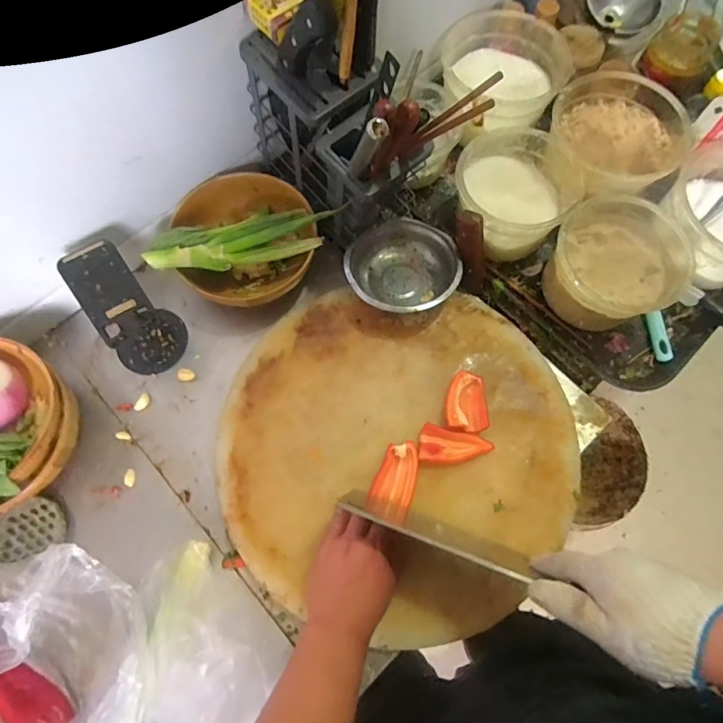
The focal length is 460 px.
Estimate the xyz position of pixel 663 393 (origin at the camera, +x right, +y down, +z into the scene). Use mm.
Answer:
(908, 97, 1372)

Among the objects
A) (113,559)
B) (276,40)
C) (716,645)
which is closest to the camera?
(716,645)

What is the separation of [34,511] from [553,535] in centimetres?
59.8

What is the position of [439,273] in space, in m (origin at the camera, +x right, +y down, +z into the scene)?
(0.104, -0.117, 0.609)

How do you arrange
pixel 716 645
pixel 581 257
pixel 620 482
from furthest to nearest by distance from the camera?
pixel 620 482 → pixel 581 257 → pixel 716 645

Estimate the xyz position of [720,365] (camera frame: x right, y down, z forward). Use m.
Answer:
(1.123, 0.012, 1.428)

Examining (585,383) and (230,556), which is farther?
(585,383)

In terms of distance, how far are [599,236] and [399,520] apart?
43.8cm

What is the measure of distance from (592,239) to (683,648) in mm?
460

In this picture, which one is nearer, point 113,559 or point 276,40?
point 276,40

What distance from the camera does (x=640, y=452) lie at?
1.020m

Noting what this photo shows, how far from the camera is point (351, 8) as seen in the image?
42.6 centimetres

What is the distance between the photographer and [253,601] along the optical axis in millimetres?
512

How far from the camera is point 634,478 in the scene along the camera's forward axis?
103.0 centimetres

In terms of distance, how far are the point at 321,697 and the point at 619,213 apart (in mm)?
612

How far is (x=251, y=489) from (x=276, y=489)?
0.029m

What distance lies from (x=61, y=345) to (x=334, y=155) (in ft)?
1.438

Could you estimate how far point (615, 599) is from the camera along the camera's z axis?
33.6 cm

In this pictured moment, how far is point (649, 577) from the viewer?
0.345 meters

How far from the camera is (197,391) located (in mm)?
589

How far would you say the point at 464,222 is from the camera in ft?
1.783

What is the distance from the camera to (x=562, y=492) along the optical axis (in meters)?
0.521

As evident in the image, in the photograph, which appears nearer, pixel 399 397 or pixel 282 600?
pixel 282 600
